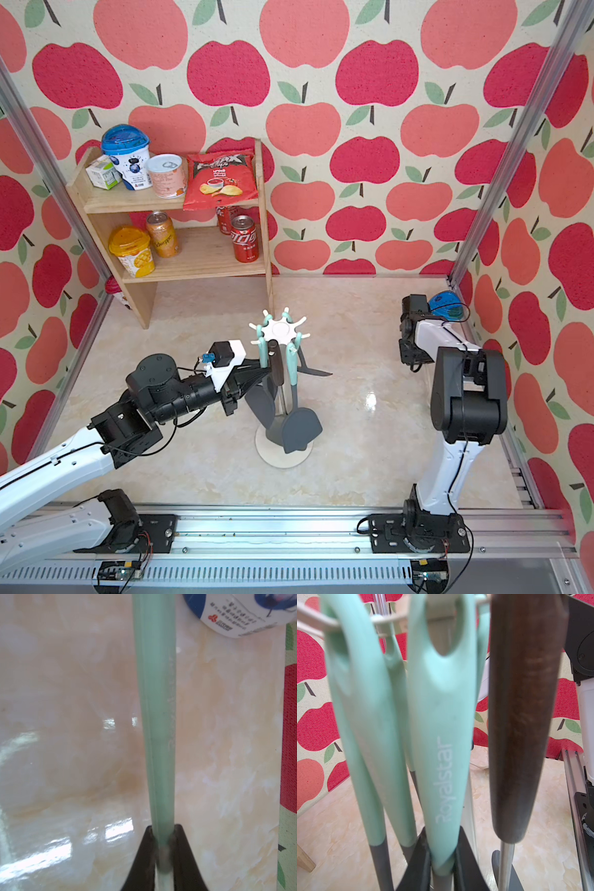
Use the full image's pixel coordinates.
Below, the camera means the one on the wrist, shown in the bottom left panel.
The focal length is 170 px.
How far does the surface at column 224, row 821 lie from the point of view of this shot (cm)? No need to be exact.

Roughly 16 cm.

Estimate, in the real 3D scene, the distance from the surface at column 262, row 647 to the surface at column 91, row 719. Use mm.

Roughly 155 mm.

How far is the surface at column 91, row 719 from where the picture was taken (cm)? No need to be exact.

Roughly 11 cm.

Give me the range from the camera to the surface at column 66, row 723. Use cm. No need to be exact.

Roughly 10 cm.

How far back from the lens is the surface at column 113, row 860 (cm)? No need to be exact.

Roughly 13 cm.

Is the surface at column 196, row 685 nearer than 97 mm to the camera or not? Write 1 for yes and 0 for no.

0

